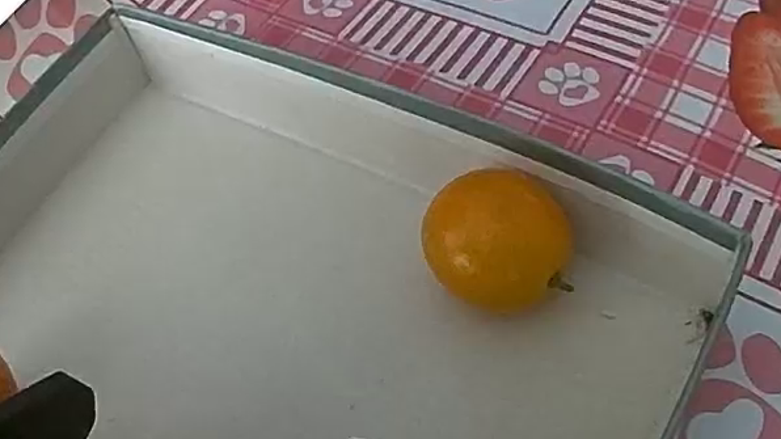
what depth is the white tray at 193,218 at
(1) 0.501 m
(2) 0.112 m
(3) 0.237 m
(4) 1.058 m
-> (3) 0.237 m
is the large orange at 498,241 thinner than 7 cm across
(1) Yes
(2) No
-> (1) Yes
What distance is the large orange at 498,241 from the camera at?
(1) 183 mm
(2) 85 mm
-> (1) 183 mm
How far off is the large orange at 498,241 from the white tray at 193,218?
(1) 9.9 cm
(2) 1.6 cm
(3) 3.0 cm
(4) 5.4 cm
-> (1) 9.9 cm
